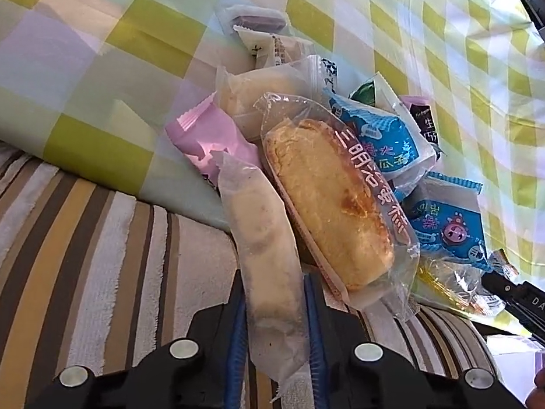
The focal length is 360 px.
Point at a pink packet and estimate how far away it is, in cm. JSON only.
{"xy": [203, 130], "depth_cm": 17.2}
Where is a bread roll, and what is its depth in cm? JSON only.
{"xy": [333, 199], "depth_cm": 17.8}
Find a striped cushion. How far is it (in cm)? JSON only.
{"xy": [25, 270], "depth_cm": 10.5}
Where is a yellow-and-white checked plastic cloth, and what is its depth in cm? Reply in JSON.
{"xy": [51, 20], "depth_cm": 16.8}
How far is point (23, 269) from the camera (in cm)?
10.5
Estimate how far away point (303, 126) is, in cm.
18.6
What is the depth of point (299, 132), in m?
0.184
